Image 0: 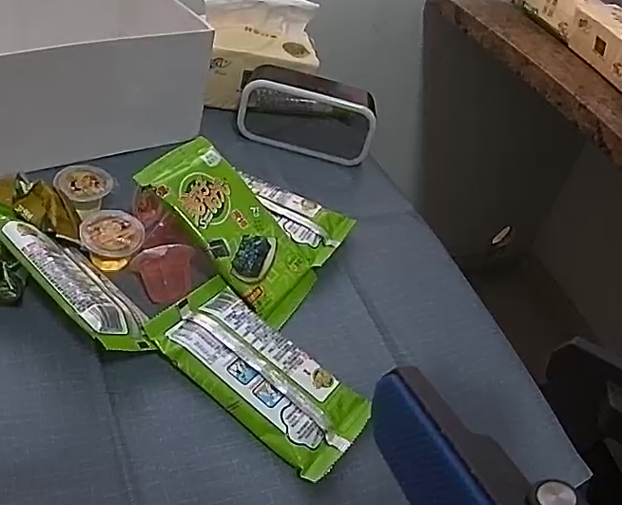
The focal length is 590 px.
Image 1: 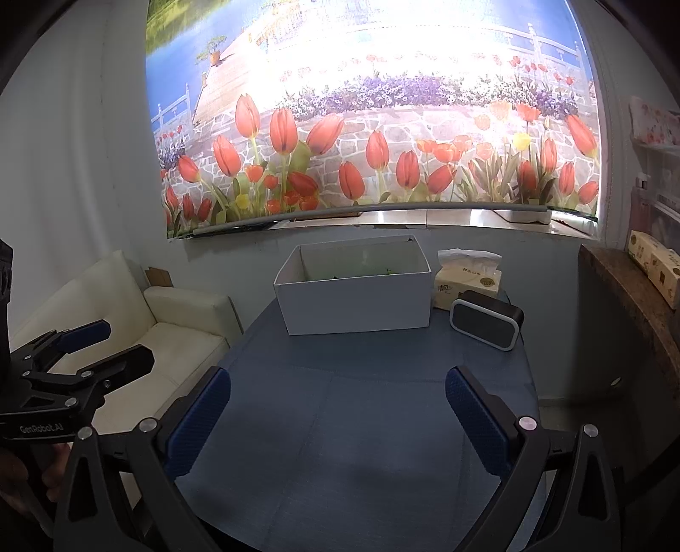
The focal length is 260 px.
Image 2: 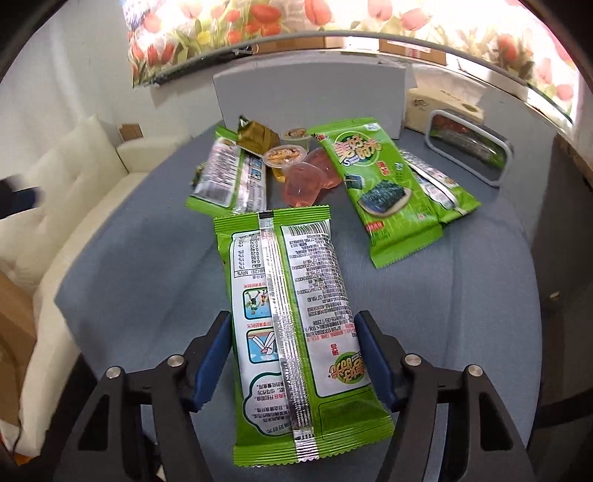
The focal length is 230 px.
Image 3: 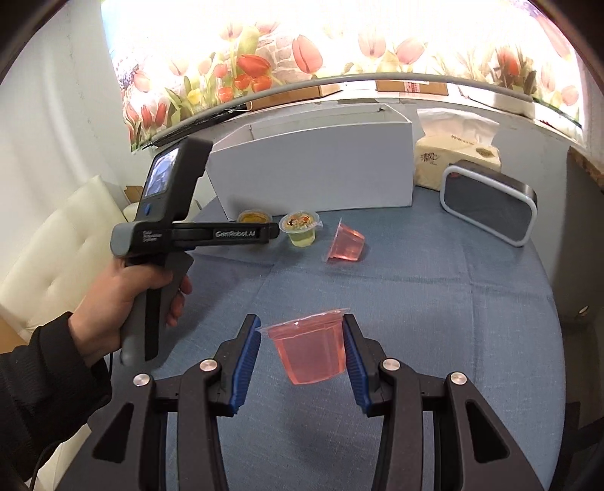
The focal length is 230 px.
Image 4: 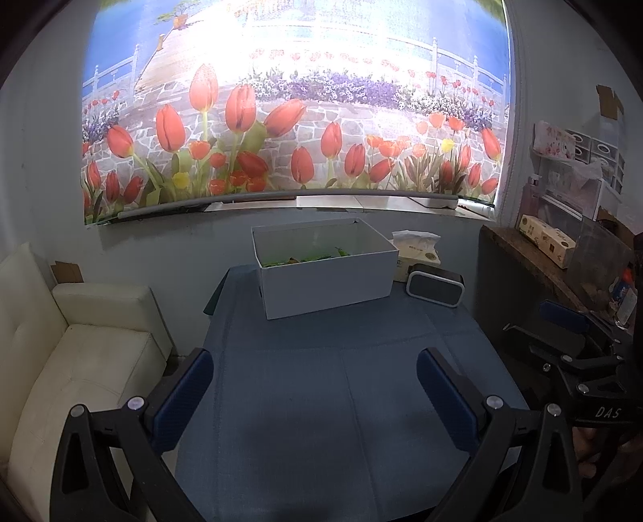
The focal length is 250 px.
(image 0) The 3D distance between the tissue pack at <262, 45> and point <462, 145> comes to 0.680 m.
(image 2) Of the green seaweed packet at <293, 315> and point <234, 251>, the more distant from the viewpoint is point <234, 251>.
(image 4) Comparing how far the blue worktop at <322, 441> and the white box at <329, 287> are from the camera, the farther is the white box.
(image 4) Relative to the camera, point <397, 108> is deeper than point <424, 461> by 0.291 m.
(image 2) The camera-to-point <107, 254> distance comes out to 0.224 m.
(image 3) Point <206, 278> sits 0.277 m from the camera.
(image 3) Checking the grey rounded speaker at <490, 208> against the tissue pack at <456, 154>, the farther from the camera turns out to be the tissue pack.
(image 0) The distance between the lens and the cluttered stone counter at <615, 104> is 0.704 m.
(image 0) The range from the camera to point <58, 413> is 0.322 m.
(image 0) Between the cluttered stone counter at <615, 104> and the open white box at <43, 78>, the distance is 0.701 m.
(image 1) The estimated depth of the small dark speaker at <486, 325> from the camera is 0.400 m.
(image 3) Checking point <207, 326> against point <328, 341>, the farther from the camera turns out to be point <207, 326>.
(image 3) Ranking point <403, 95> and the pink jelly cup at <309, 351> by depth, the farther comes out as point <403, 95>.
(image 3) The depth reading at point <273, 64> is 0.387 m.
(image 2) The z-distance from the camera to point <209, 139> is 0.374 m.
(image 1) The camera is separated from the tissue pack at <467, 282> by 0.461 m.
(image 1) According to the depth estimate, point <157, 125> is 0.651 m from the camera.
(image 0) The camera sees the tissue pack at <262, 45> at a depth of 0.598 m.
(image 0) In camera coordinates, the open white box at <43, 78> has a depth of 0.416 m.
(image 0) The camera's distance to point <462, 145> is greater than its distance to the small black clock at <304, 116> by 0.594 m.
